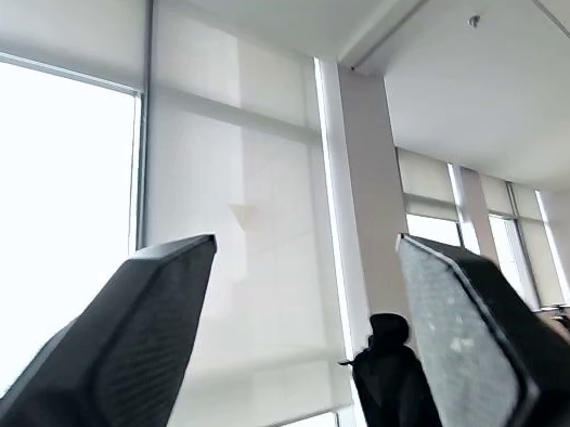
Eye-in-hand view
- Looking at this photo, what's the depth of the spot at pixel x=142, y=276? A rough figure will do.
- 7 cm.
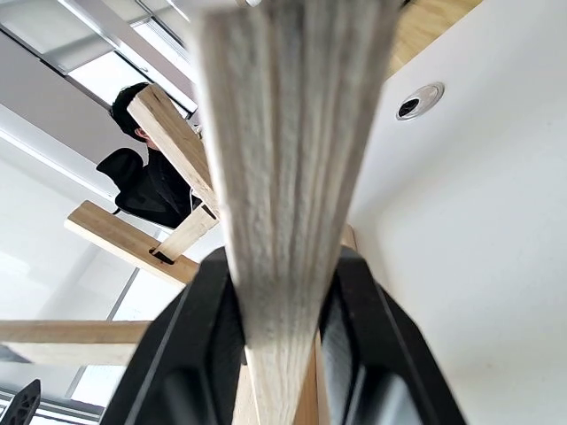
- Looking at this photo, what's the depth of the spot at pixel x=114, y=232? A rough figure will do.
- 31 cm.
